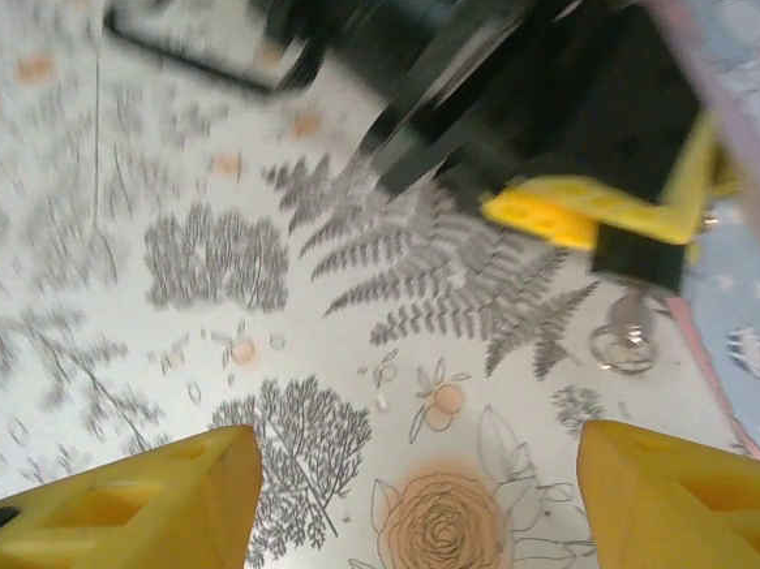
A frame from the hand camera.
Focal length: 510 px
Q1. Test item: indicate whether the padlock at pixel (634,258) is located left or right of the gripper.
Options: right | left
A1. right

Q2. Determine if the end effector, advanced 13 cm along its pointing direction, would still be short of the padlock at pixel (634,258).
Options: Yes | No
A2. No

